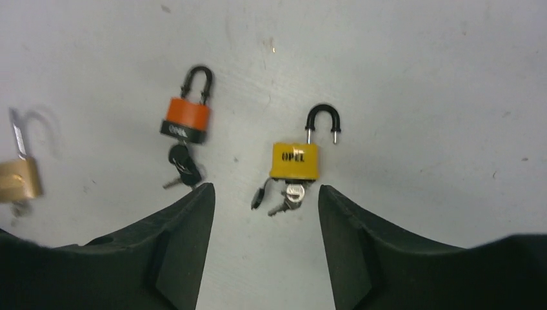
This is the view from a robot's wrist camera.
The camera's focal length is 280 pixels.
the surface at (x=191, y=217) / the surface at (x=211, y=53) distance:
243 millimeters.
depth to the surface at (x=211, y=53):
305 millimeters.
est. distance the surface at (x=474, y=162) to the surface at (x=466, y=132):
30 millimeters.
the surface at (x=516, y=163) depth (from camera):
262 millimeters.
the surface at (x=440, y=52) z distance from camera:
265 millimeters.
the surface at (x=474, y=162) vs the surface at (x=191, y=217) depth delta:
163 millimeters.
